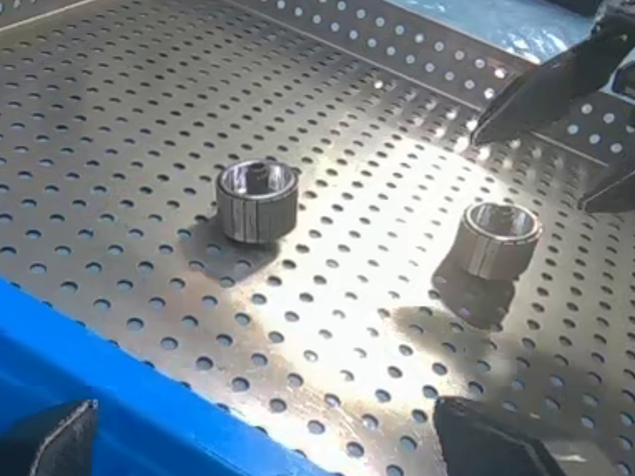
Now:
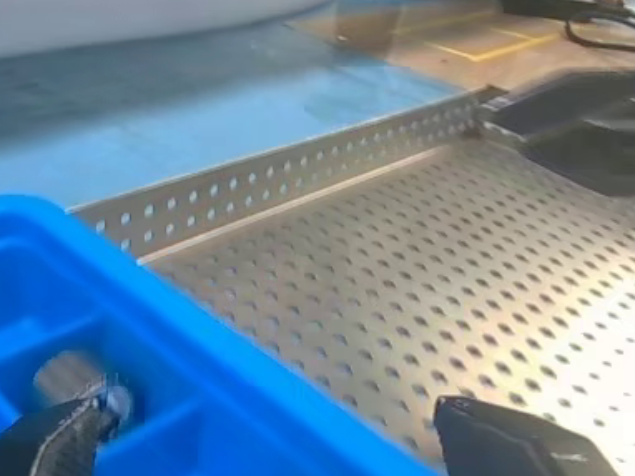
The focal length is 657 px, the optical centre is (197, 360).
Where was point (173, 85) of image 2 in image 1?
out of view
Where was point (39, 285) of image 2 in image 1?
out of view
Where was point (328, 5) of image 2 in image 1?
out of view
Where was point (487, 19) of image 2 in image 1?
out of view
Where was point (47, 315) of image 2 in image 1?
out of view
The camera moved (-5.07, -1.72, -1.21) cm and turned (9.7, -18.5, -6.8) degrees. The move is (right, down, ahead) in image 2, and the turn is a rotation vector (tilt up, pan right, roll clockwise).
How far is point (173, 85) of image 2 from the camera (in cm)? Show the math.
Same point in image 1: out of view, so can't triangulate
Depth ≈ 57.4 cm
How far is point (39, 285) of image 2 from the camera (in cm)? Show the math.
Same point in image 1: out of view, so can't triangulate
Depth ≈ 26.9 cm
